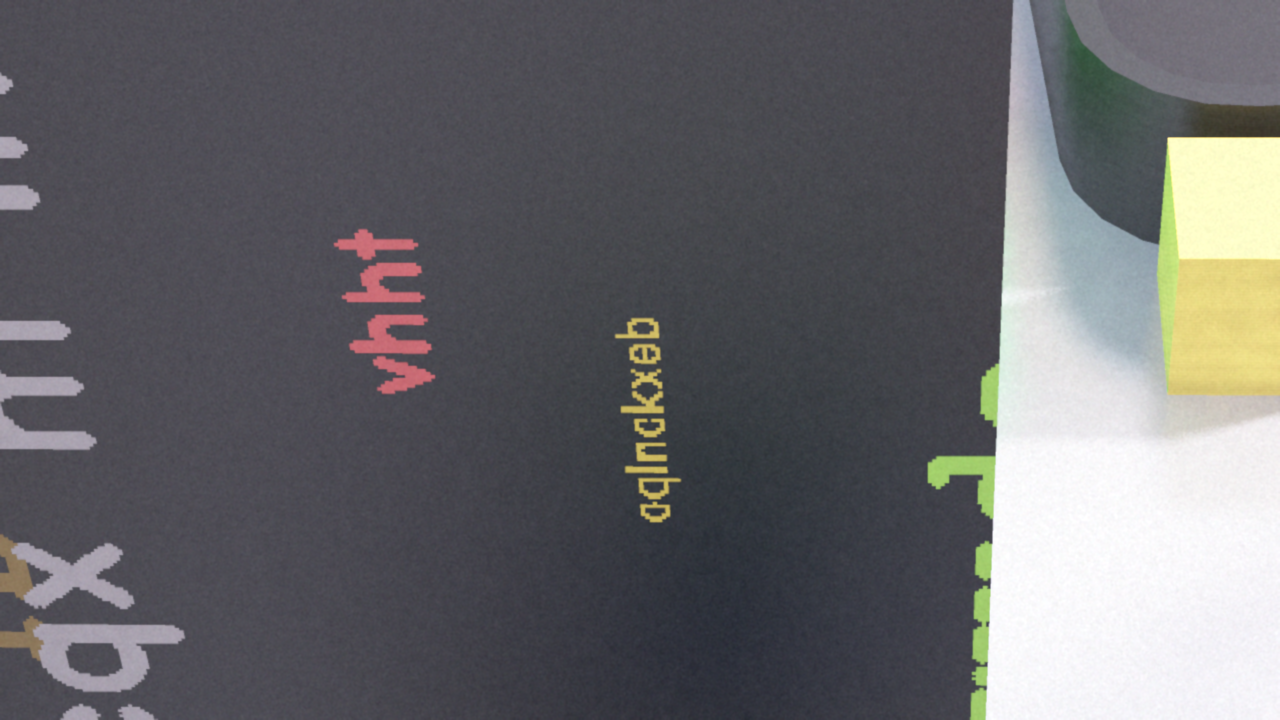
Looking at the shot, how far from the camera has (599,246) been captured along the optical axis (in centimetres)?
21.5

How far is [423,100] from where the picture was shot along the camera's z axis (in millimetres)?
207

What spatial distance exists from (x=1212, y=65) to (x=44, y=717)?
0.33m

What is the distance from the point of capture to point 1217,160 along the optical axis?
0.48 m

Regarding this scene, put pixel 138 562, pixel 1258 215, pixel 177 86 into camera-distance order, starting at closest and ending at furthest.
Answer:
pixel 177 86 → pixel 138 562 → pixel 1258 215

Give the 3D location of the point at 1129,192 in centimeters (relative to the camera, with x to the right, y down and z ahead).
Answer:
(7.8, -2.7, 50.7)

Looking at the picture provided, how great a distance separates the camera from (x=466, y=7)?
0.662ft

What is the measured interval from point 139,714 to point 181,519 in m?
0.02

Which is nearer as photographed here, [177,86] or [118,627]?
[177,86]

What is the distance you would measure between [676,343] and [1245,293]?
26.4 centimetres

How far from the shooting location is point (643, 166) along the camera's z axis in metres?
0.21

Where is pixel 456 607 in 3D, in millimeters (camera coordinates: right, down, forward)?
(-14, 19, 241)

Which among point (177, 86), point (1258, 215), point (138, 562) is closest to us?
point (177, 86)

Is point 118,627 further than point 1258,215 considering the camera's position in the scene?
No

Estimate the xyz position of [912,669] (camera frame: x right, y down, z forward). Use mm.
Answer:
(21, 24, 243)

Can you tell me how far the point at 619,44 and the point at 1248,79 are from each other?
13.74 inches

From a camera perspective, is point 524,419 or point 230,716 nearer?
point 524,419

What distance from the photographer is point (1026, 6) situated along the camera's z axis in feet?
1.83

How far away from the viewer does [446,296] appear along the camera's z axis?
8.62 inches

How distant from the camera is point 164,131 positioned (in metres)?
0.21

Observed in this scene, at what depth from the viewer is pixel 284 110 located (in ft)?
0.68

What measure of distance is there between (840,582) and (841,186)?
1.51 inches

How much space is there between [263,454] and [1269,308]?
27.0cm
